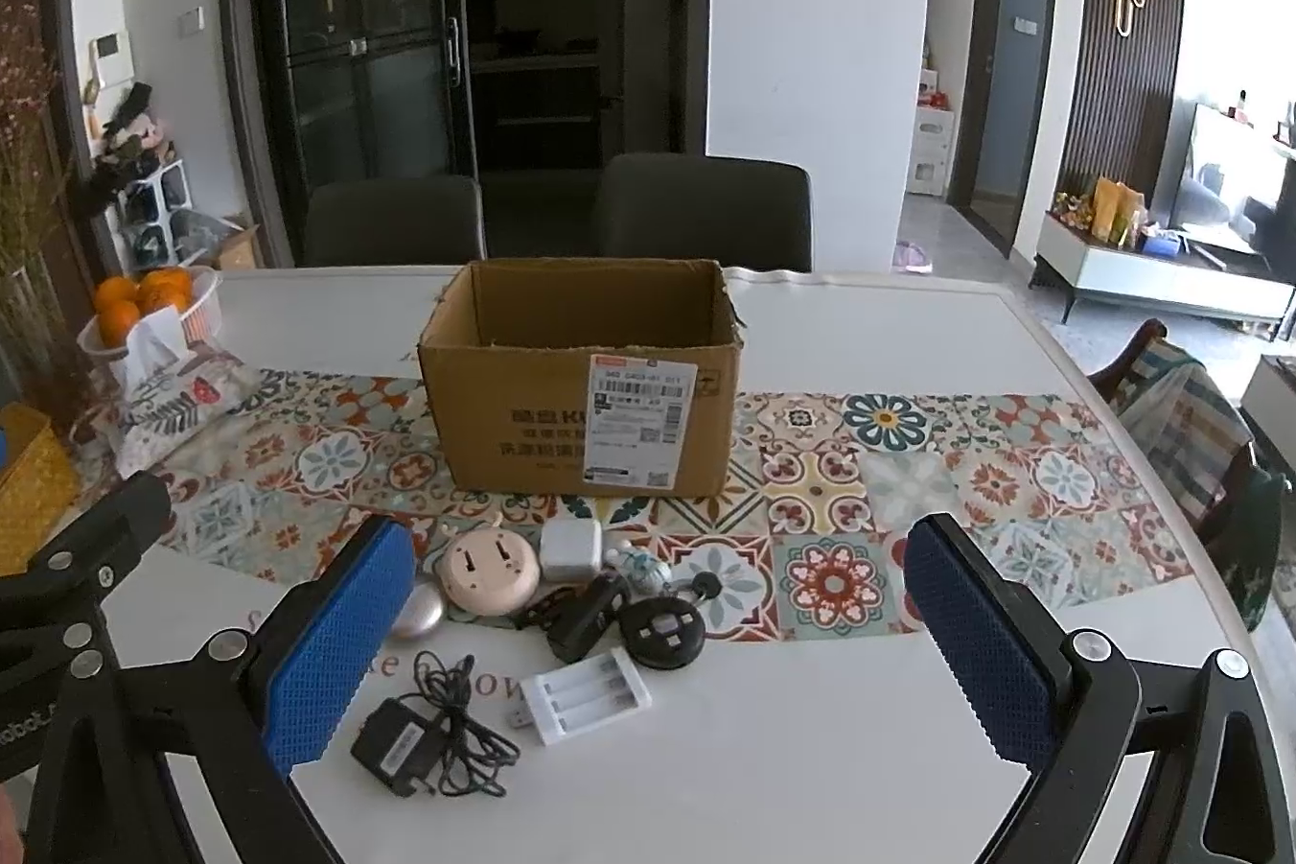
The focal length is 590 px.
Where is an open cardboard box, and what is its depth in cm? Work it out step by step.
Location: (581, 376)
Edge pixels: (422, 380), (738, 379)
Apparent span = sqrt((738 - 422)**2 + (380 - 379)**2) = 316 px
Actual span ~ 23.3 cm
Distance from the camera = focal length * actual span / apparent span = 590 * 23.3 / 316 = 43.5 cm
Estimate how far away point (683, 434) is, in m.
0.443
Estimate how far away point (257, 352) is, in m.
0.672
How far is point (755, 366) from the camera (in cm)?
65.9
